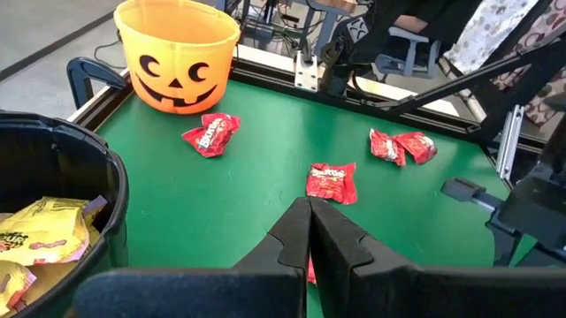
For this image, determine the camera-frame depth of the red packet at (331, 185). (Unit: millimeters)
Approx. 426mm
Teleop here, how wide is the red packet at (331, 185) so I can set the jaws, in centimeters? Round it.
Approx. 7cm
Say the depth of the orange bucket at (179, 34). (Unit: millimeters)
Approx. 506mm
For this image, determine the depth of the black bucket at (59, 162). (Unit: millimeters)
Approx. 250mm
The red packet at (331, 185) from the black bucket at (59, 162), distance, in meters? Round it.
Approx. 0.32m
